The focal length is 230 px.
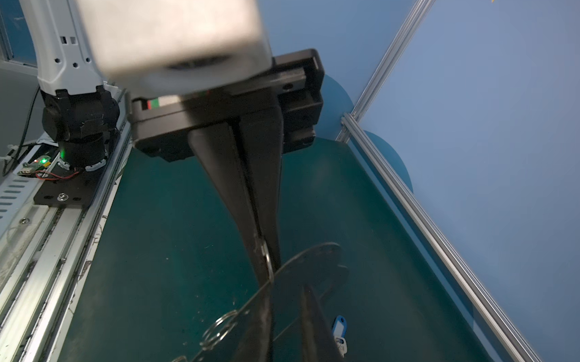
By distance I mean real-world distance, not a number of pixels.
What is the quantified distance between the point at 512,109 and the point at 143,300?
0.77 meters

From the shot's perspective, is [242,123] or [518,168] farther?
[518,168]

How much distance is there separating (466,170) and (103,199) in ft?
2.58

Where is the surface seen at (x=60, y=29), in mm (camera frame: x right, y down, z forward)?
(-291, -179, 268)

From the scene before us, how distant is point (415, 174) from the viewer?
69.5 cm

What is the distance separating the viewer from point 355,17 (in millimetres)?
681

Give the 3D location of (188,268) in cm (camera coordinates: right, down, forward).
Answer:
(-16.6, 13.2, 37.5)

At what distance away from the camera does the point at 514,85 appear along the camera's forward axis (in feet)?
1.66

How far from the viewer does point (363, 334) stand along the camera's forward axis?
1.383 feet

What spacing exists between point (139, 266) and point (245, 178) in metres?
0.33

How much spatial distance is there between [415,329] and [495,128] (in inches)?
17.57

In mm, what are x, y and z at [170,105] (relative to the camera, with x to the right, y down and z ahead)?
(-63, -38, 117)

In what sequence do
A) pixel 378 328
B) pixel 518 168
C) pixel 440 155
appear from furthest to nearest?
pixel 440 155 → pixel 518 168 → pixel 378 328

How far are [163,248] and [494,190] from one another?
2.252ft

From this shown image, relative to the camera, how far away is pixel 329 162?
2.608 ft

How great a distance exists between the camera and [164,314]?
32.2cm

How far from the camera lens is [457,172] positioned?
0.60 metres

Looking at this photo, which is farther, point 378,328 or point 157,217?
point 378,328

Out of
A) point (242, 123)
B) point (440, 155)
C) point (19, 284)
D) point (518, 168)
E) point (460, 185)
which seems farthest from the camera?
point (440, 155)

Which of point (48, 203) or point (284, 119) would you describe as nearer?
point (284, 119)

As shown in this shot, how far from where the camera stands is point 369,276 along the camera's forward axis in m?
0.52

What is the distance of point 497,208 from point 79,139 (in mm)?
822

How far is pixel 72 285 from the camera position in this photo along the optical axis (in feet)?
0.99
